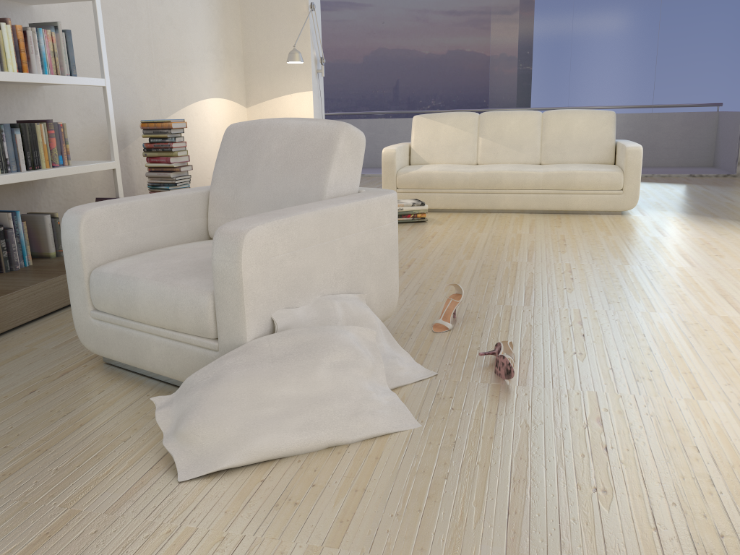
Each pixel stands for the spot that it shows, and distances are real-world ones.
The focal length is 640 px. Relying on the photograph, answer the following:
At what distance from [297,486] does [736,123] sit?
26.4 feet

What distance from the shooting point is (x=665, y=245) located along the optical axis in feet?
13.5

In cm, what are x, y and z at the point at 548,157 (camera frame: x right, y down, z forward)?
(163, -110, 586)

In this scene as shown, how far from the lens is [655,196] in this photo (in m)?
6.37

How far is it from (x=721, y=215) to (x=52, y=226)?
4.86 metres

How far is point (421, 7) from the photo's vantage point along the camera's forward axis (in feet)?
44.0

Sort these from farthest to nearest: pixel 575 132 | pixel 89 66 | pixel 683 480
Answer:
1. pixel 575 132
2. pixel 89 66
3. pixel 683 480

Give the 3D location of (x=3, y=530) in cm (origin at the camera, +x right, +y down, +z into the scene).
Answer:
(-81, 56, 141)

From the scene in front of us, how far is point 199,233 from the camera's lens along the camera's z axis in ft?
8.72

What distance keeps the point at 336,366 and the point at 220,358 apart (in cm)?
33

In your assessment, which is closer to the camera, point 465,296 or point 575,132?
point 465,296

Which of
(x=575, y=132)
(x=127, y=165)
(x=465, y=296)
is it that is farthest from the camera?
(x=575, y=132)

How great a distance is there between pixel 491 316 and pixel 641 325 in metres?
0.61

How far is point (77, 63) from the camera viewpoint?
4082 millimetres

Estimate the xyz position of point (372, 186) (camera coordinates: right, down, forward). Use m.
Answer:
(0.03, -1.12, 7.83)

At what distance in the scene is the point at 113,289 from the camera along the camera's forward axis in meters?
2.16

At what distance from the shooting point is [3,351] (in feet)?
8.23

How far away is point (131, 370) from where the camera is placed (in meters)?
2.27

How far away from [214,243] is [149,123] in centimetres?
291

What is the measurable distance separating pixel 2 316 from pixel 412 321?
1727mm

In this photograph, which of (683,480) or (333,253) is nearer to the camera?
(683,480)

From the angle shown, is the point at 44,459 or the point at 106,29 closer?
the point at 44,459

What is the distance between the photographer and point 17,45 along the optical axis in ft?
10.3
